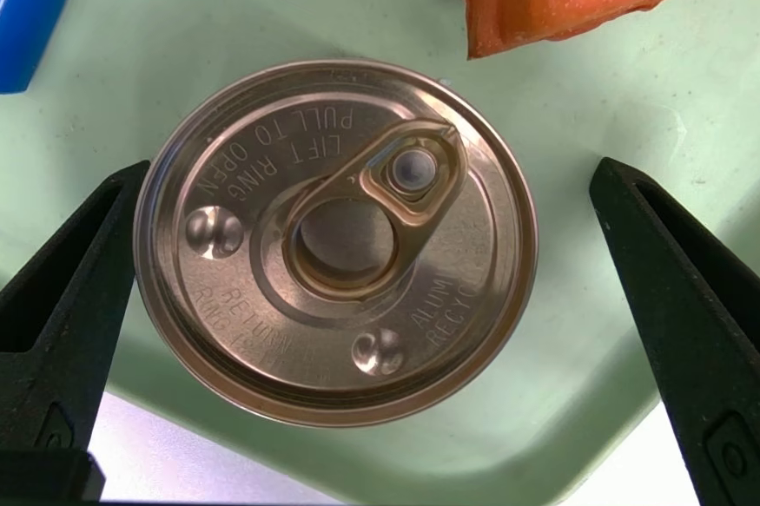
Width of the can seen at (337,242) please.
6.6 cm.
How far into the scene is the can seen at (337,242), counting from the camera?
9.1 cm.
